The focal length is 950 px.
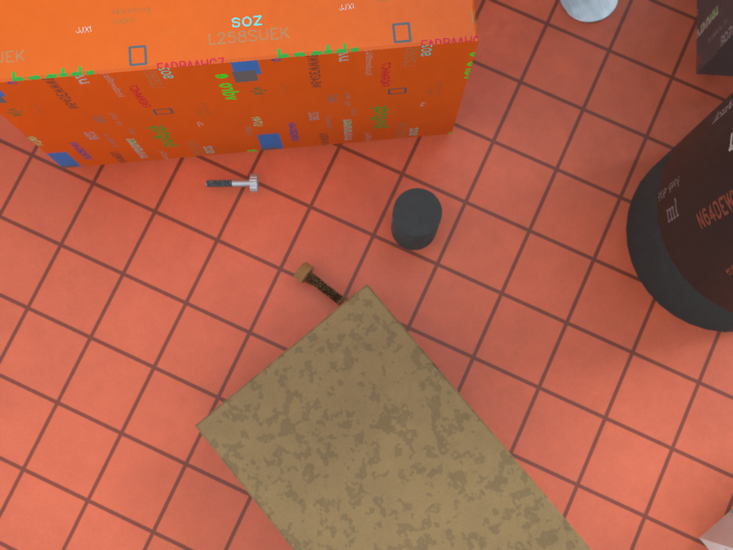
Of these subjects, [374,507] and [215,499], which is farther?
[215,499]

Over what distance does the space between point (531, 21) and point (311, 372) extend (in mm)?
171

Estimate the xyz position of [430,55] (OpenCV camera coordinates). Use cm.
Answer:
(2.0, -6.8, 29.3)

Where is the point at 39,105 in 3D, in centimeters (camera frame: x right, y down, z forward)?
(-10.5, -5.4, 30.4)

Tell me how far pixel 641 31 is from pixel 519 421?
16.4cm

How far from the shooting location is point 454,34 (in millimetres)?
285

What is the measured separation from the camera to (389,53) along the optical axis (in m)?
0.288

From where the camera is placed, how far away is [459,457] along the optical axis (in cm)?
31.9

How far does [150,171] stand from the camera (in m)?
0.372

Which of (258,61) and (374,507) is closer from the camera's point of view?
(258,61)

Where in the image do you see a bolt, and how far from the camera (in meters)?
(237,182), 0.366 meters

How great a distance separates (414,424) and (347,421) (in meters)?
0.023

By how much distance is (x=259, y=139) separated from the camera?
0.359 meters

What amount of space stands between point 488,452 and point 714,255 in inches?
3.83

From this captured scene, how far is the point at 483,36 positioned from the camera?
38.1cm

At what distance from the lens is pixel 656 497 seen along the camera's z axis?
1.154 ft

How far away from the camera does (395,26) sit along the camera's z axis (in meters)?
0.285

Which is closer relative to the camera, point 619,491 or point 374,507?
point 374,507
